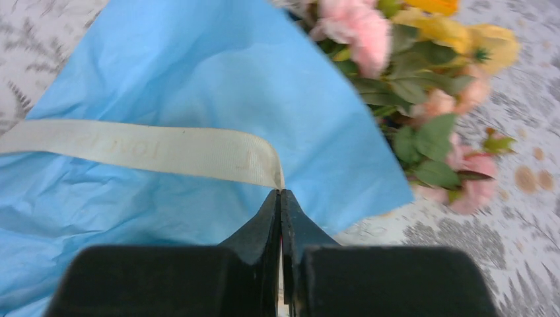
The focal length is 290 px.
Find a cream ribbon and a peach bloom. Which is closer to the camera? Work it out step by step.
Cream ribbon: pixel (216, 153), depth ~ 16.8 cm
Peach bloom: pixel (475, 92), depth ~ 29.6 cm
Compare the depths: 16.8 < 29.6
Closer: cream ribbon
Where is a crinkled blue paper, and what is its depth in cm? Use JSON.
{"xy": [183, 63], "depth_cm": 19.4}
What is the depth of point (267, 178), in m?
0.16
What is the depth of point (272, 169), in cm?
16.1
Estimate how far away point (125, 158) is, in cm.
17.7
